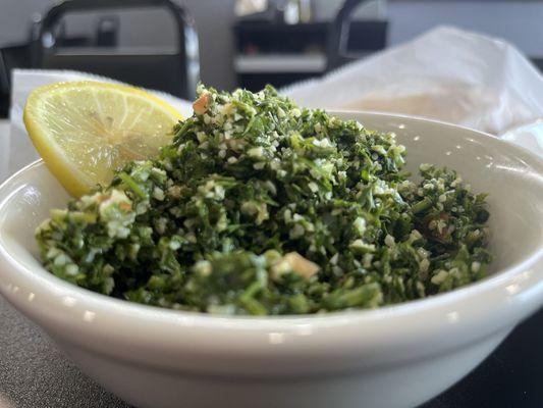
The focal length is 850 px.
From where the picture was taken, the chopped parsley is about 237 millimetres away.
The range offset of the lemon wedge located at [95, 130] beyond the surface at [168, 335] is 93 millimetres.
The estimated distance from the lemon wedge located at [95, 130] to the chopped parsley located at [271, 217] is 78 millimetres.
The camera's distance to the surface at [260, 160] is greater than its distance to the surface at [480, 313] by 48 millimetres.
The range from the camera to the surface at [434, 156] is 304 millimetres.
